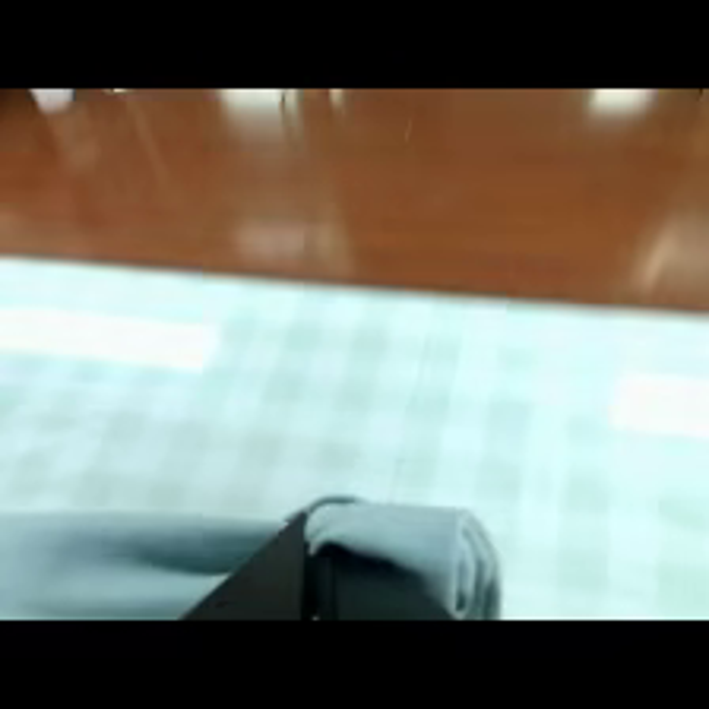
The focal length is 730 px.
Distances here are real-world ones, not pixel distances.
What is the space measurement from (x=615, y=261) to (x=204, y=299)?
0.487 m

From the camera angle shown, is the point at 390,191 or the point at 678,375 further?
the point at 390,191

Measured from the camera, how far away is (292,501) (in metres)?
0.699

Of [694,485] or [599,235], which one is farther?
[599,235]

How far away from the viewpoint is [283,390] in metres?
0.784

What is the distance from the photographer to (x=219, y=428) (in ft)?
2.507

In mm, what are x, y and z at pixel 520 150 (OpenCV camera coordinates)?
(289, -331, 987)

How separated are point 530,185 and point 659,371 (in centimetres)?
32.9

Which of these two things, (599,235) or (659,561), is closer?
(659,561)

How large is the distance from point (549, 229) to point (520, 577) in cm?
45.9

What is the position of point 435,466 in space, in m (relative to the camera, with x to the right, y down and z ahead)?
(0.123, 0.071, 0.700)

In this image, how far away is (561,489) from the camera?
66.8cm

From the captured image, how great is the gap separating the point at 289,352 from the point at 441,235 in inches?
10.11

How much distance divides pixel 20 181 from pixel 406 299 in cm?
63.8

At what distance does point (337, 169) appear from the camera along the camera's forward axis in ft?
3.331

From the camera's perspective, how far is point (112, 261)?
0.956m

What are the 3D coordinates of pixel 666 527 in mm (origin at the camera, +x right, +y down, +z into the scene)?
(311, 116, 632)

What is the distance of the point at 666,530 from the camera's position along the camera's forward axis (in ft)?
2.069

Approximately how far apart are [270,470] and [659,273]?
49.1 cm

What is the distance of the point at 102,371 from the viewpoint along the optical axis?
83.7 cm

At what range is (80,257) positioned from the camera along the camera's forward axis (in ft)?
3.176
